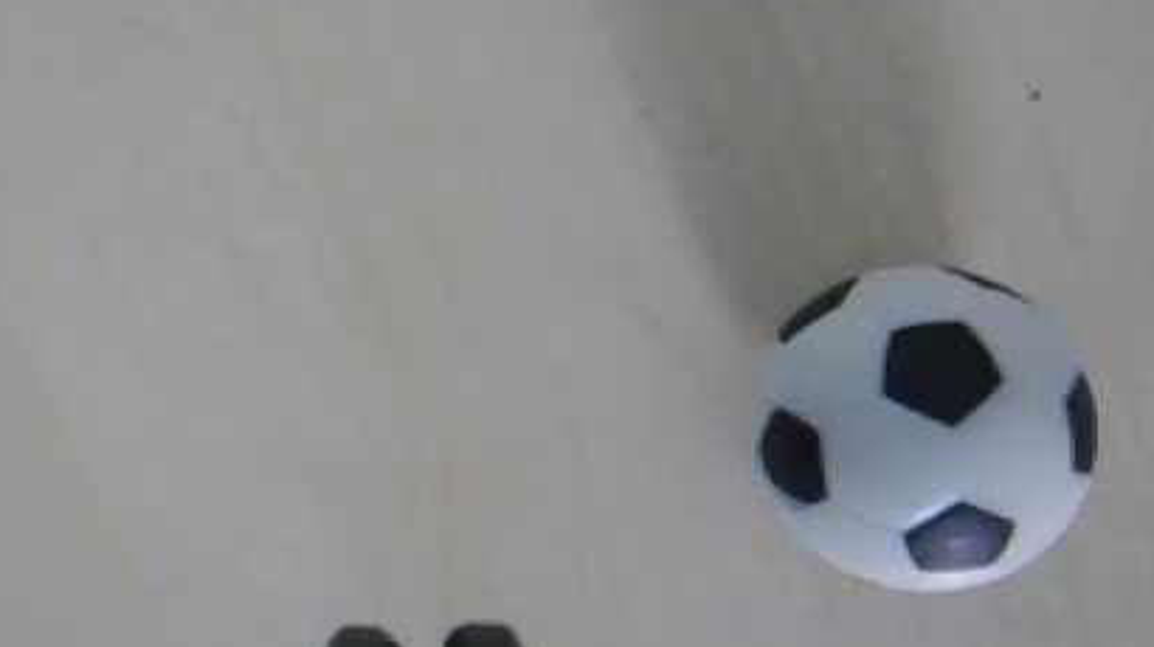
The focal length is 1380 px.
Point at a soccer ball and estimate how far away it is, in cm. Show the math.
Position in the image: (927, 445)
Edges: (927, 268), (927, 592)
Size in pixels = 592 − 268 = 324 px
Actual size ≈ 3.3 cm
Depth = focal length × actual size ÷ size in pixels = 1380 × 3.3 ÷ 324 = 14.1 cm
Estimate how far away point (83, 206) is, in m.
0.175
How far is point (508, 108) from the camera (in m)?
0.166
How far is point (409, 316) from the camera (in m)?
0.172
